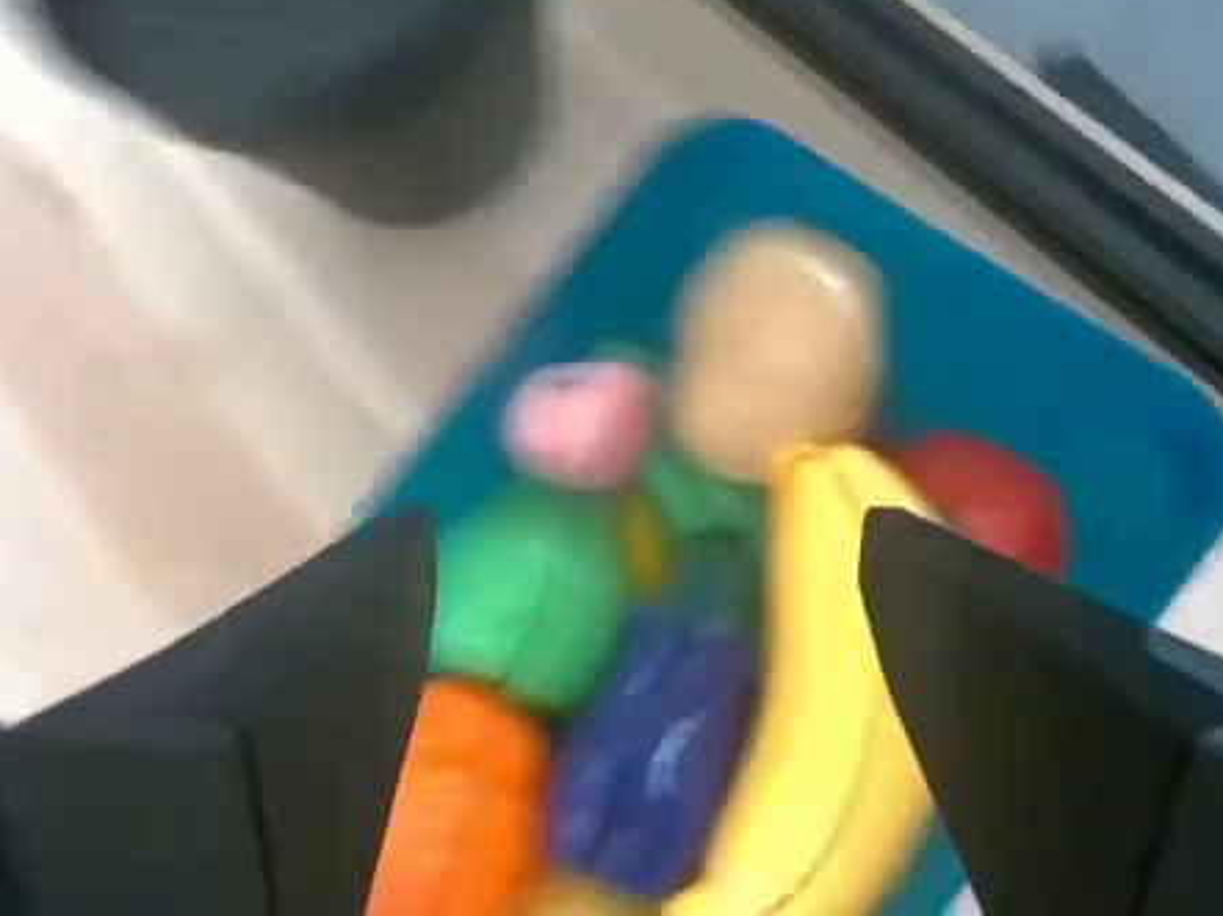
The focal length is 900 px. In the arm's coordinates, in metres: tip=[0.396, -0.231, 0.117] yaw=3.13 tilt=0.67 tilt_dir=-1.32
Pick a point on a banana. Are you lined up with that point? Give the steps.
Banana: pixel (837, 682)
Spot straight below the gripper: (699, 611)
Error right in the picture ≈ 0.026 m
Error up in the picture ≈ -0.015 m
Picture right, in the arm's axes = (cos(yaw), sin(yaw)) = (cos(3.13), sin(3.13)) = (-1.000, 0.012)
Picture up, in the arm's axes = (-sin(yaw), cos(yaw)) = (-0.012, -1.000)
Move = error right × picture right + error up × picture up = 0.026 × (-1.000, 0.012) + (-0.015) × (-0.012, -1.000) = (-0.026, 0.015) m
Goal = tip + move = (0.396, -0.231) + (-0.026, 0.015) = (0.370, -0.216) m
Length of the move = √((-0.026)² + 0.015²) = 0.030 m
Lined up (within 0.02 m)? 0.030 ≥ 0.02, so no
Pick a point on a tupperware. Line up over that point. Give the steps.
Tupperware: pixel (1127, 460)
Spot straight below the gripper: (699, 611)
Error right in the picture ≈ 0.085 m
Error up in the picture ≈ 0.028 m
Picture right, in the arm's axes = (cos(yaw), sin(yaw)) = (cos(3.13), sin(3.13)) = (-1.000, 0.012)
Picture up, in the arm's axes = (-sin(yaw), cos(yaw)) = (-0.012, -1.000)
Move = error right × picture right + error up × picture up = 0.085 × (-1.000, 0.012) + 0.028 × (-0.012, -1.000) = (-0.085, -0.027) m
Goal = tip + move = (0.396, -0.231) + (-0.085, -0.027) = (0.311, -0.258) m
Length of the move = √((-0.085)² + (-0.027)²) = 0.089 m
Lined up already (within 0.02 m)? 0.089 ≥ 0.02, so no
